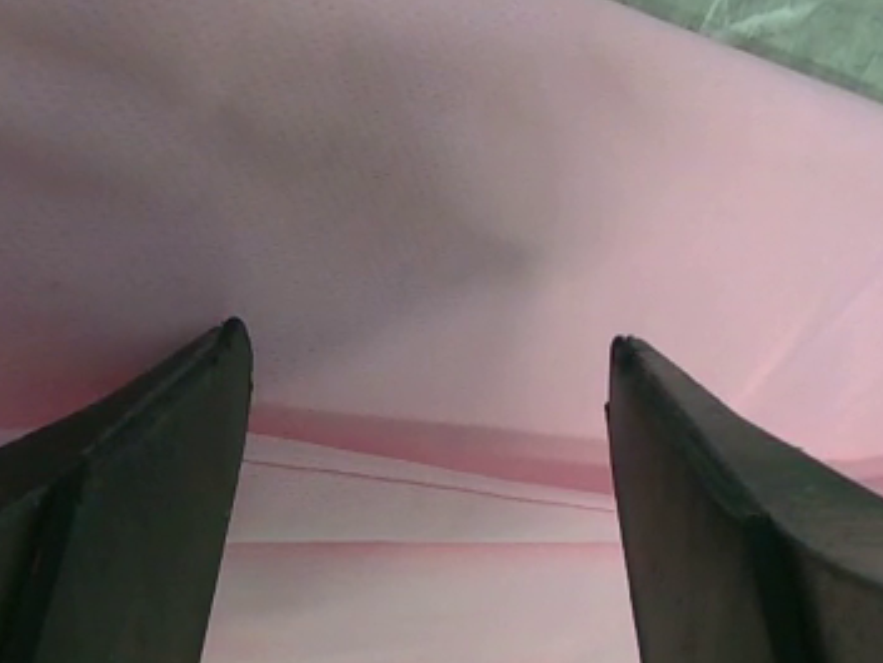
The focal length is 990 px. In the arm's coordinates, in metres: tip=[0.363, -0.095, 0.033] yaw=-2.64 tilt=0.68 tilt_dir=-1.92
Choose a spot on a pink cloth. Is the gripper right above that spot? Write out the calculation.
Pink cloth: pixel (31, 106)
Spot straight below the gripper: (368, 297)
Error right in the image ~ -0.047 m
Error up in the image ~ 0.042 m
Image right, in the arm's axes = (cos(yaw), sin(yaw)) = (cos(-2.64), sin(-2.64)) = (-0.877, -0.481)
Image up, in the arm's axes = (-sin(yaw), cos(yaw)) = (0.481, -0.877)
Move = error right * image right + error up * image up = -0.047 * (-0.877, -0.481) + 0.042 * (0.481, -0.877) = (0.061, -0.014) m
New position = tip + move = (0.363, -0.095) + (0.061, -0.014) = (0.424, -0.109) m
Length of the move = sqrt(0.061**2 + (-0.014)**2) = 0.063 m
Lined up (within 0.02 m)? 0.063 >= 0.02, so no
